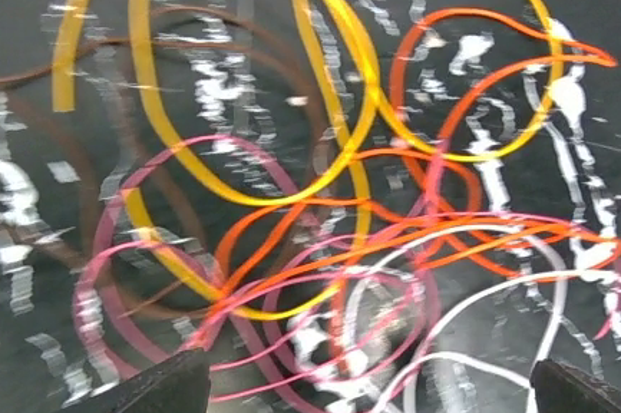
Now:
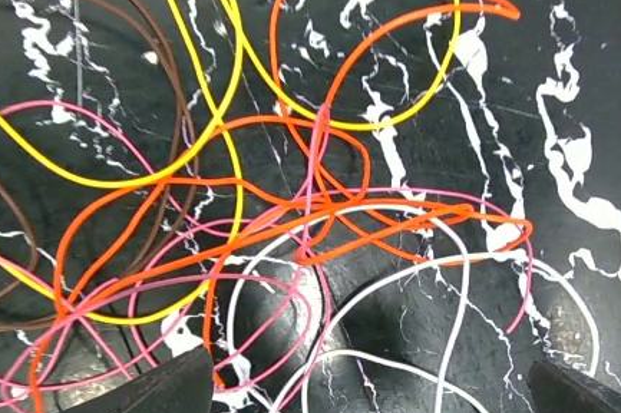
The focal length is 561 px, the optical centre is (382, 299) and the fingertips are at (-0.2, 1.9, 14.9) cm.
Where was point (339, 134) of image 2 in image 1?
[448, 164]
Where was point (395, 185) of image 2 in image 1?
[496, 210]
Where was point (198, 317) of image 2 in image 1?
[323, 317]
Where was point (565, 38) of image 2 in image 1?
out of view
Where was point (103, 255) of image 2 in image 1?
[250, 260]
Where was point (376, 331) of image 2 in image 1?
[475, 338]
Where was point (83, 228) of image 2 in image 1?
[237, 238]
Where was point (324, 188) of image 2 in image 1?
[434, 211]
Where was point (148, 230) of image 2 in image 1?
[289, 241]
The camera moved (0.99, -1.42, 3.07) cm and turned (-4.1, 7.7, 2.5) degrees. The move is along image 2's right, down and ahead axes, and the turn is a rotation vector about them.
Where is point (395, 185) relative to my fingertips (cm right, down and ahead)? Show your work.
Same point in image 1: (496, 210)
Lens distortion: small
Corrected for the turn = (496, 210) rotated by (4.1, -7.7, -2.5) degrees = (415, 167)
Disparity in x = 415 - 395 = 20 px
Pixels from centre = 415 - 382 = 33 px
Depth = (focal length * move right - pixels from centre * move ahead) / disparity = (561 * 0.99 - 33 * 3.07) / 20 = (555.39 - 101.31) / 20 = 454.08 / 20 = 22.7 cm
Right of the camera = (x - centre x) * depth / focal length = (395 - 382) * 22.7 / 561 = 0.5 cm
Down from the camera = (y - centre y) * depth / focal length = (185 - 299) * 22.7 / 561 = -4.6 cm
Offset = (right, down, depth) - fingertips = (0.5, -4.6, 22.7) - (-0.2, 1.9, 14.9) = (0.7, -6.5, 7.8) cm
Is that point where the fingertips would close? no
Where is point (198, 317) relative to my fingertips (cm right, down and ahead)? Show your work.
Same point in image 1: (323, 317)
Lens distortion: small
Corrected for the turn = (323, 317) rotated by (4.1, -7.7, -2.5) degrees = (245, 281)
Disparity in x = 245 - 198 = 47 px
Pixels from centre = 245 - 382 = -137 px
Depth = (focal length * move right - pixels from centre * move ahead) / disparity = (561 * 0.99 - (-137) * 3.07) / 47 = (555.39 - (-420.59)) / 47 = 975.98 / 47 = 20.8 cm
Right of the camera = (x - centre x) * depth / focal length = (198 - 382) * 20.8 / 561 = -6.8 cm
Down from the camera = (y - centre y) * depth / focal length = (317 - 299) * 20.8 / 561 = 0.7 cm
Offset = (right, down, depth) - fingertips = (-6.8, 0.7, 20.8) - (-0.2, 1.9, 14.9) = (-6.6, -1.2, 5.9) cm
Is that point where the fingertips would close? no
